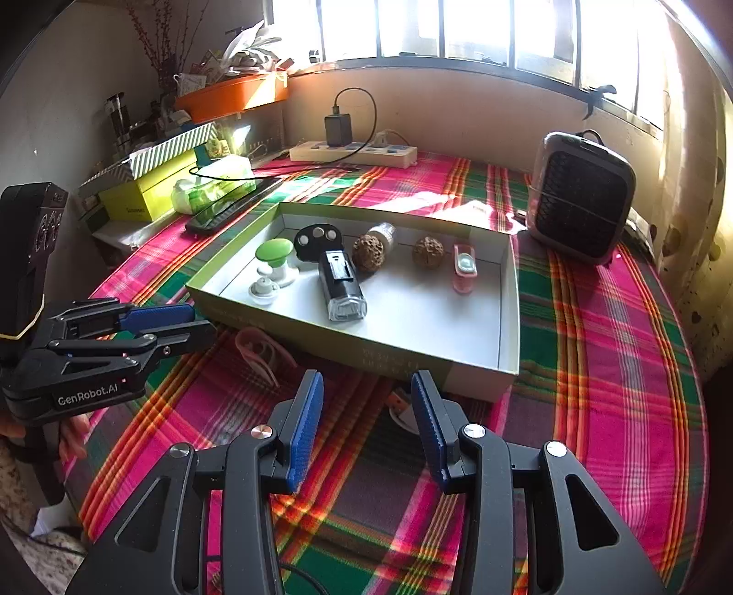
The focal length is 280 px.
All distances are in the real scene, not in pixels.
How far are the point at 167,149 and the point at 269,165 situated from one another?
0.23 m

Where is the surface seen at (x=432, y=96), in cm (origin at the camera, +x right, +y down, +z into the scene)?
(13.8, -42.9, 44.6)

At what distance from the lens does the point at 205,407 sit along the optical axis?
0.532ft

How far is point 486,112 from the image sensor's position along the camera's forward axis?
42.1 cm

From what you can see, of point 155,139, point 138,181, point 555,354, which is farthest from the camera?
point 155,139

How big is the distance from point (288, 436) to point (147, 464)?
15.2 centimetres

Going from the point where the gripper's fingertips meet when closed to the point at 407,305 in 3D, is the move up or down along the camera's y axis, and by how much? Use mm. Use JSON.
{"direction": "up", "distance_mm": 37}

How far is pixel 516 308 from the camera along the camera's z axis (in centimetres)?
16.4

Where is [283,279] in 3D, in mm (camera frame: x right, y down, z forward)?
(-71, -24, 240)

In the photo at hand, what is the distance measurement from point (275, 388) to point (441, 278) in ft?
0.52

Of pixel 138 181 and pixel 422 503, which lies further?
pixel 138 181

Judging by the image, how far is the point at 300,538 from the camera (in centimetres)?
10.7

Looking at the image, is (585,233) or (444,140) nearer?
(585,233)

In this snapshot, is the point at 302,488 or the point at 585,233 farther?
the point at 585,233

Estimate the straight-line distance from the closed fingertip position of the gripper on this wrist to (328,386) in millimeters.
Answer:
53

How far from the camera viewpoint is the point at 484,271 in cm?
24.0

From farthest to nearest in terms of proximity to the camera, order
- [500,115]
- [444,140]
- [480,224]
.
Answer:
[444,140] > [500,115] > [480,224]

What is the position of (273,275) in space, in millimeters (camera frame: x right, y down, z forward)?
(-79, -28, 237)

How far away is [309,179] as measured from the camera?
425 millimetres

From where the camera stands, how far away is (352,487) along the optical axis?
0.423 feet

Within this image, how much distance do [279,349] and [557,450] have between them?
0.540 ft

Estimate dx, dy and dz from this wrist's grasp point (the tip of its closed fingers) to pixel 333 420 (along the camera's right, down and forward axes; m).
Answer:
(-0.020, 0.031, 0.028)

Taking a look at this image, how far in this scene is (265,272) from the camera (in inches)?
8.11

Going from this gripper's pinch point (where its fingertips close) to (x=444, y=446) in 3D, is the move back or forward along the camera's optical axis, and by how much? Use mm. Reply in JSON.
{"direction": "back", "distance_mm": 57}

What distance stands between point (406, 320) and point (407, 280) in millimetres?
44

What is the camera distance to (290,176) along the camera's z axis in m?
0.45

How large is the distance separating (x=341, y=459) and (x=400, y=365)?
0.06 metres
